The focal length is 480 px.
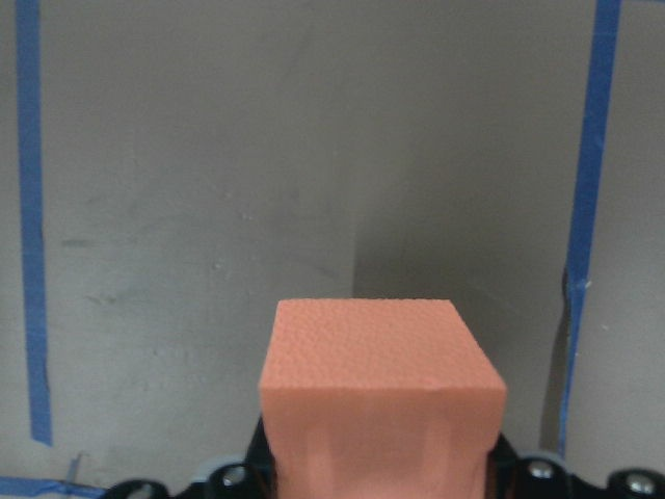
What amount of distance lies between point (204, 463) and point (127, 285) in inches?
3.52

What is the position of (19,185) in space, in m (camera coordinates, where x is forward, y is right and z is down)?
(0.207, -0.135, -0.028)

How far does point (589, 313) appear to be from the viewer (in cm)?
20.9

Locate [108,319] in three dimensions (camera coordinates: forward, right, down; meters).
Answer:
(0.215, -0.100, 0.030)

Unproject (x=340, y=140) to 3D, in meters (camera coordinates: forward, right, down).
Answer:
(0.201, 0.003, -0.046)

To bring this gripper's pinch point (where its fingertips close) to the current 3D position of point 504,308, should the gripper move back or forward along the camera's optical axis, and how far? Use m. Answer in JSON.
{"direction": "forward", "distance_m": 0.049}

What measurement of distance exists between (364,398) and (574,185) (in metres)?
0.142

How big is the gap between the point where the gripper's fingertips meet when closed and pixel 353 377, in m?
0.051

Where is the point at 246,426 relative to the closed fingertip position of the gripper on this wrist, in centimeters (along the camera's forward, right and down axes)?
(6.0, -5.2, 2.2)

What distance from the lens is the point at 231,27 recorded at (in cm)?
19.6

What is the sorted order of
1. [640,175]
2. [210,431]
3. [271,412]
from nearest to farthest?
[271,412] → [640,175] → [210,431]

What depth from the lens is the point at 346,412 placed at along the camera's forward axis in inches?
4.57

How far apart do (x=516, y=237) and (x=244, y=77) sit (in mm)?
132

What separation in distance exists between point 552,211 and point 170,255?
164mm

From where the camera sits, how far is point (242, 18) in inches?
7.69

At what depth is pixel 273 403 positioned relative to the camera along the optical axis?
0.115 meters

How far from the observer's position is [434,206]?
0.204 m

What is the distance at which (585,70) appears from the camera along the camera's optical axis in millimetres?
195

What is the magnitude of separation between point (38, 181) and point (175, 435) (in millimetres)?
127

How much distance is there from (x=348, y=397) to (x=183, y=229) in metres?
0.124

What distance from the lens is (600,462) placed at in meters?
0.219

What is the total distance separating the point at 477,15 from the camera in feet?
0.634

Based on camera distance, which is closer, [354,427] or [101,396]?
[354,427]

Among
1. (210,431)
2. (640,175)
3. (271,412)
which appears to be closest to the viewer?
(271,412)

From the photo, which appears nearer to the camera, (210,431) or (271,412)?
(271,412)

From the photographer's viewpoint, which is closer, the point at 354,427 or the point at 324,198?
the point at 354,427

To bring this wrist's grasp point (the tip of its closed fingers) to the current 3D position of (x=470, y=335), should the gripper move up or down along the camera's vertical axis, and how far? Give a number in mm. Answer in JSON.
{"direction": "up", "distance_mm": 34}
